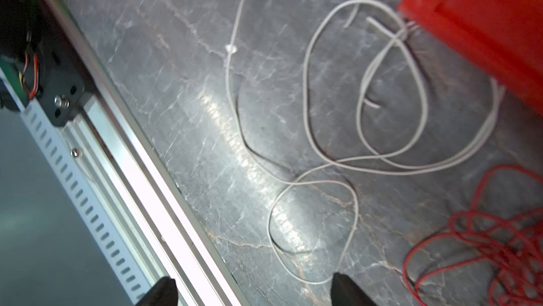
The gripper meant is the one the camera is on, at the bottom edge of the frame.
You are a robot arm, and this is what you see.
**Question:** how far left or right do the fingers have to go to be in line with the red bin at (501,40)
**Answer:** Something like 11 cm to the right.

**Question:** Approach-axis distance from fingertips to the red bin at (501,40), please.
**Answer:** 5 cm along the approach axis.

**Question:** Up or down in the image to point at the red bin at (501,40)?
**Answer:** Shift up.

